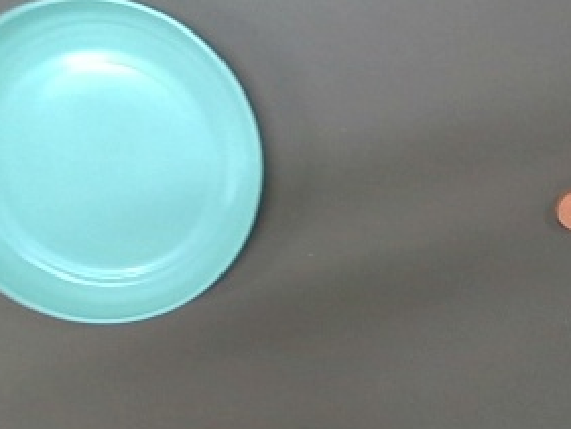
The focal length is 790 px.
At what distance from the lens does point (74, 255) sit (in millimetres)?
502

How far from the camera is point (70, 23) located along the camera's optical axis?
1.518 ft

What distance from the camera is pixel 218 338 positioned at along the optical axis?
52.2 centimetres

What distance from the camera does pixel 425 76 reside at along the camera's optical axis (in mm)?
482

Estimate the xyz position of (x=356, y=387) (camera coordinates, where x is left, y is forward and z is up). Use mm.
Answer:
(-48, 530, -117)

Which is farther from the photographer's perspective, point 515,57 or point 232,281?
point 232,281

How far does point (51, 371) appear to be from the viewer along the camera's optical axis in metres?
0.53

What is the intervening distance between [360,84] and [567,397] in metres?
0.26

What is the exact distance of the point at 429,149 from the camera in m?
0.49

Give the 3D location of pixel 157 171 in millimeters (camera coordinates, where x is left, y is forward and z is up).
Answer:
(78, 490, 26)

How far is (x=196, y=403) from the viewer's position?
0.53 metres

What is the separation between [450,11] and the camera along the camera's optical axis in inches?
18.61

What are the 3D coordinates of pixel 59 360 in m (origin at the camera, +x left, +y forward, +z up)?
(0.149, 0.527, -0.097)

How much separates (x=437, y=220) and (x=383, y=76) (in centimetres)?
9.9

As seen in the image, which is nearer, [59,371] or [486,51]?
[486,51]

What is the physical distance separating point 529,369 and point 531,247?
86 millimetres

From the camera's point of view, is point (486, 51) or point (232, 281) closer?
point (486, 51)

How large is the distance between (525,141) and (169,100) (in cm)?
22.2

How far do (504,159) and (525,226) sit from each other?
4.7cm

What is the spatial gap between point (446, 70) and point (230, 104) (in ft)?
0.44

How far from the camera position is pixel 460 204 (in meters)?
0.50
